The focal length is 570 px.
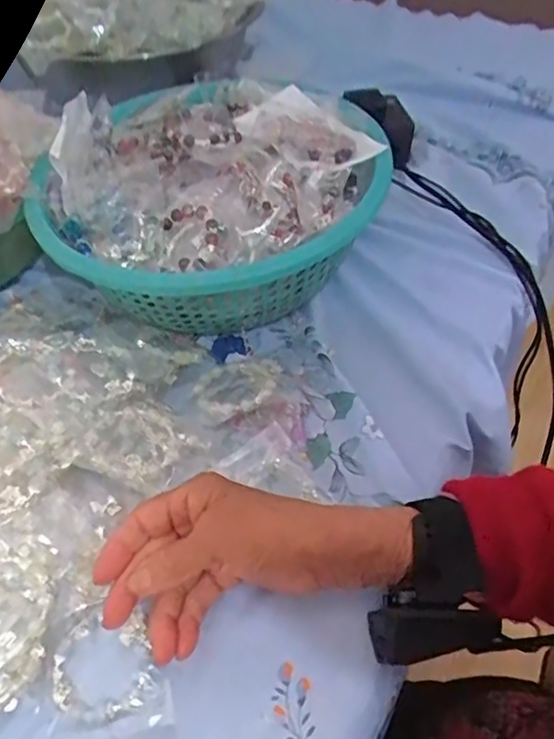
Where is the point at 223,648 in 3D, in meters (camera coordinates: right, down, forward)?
(-0.031, 0.163, 0.333)

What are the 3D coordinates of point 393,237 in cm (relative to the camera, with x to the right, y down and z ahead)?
(11.2, -12.8, 55.1)

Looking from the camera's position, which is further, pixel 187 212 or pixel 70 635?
pixel 187 212

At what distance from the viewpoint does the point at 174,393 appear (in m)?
0.451

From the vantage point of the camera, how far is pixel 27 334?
1.499 feet

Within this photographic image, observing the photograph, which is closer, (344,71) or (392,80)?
(392,80)

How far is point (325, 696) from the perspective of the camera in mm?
317

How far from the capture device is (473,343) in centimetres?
46.1

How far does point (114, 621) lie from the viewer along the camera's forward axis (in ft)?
1.044

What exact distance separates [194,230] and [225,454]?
0.171 m

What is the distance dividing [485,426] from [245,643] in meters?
0.232

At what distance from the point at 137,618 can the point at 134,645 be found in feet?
0.050

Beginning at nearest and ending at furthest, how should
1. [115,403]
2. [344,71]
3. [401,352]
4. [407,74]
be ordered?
[115,403]
[401,352]
[407,74]
[344,71]

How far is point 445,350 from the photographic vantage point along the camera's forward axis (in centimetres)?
45.8

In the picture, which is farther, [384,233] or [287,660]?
[384,233]

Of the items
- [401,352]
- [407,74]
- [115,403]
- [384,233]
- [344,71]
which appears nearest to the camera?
[115,403]

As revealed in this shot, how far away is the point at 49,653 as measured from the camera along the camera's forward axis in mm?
331

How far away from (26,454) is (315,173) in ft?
0.966

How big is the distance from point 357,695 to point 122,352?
277 mm

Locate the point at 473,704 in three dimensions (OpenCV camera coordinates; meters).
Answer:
(0.160, 0.272, 0.462)

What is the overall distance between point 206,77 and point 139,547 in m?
0.444

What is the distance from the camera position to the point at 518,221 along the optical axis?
21.37 inches

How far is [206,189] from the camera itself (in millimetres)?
440
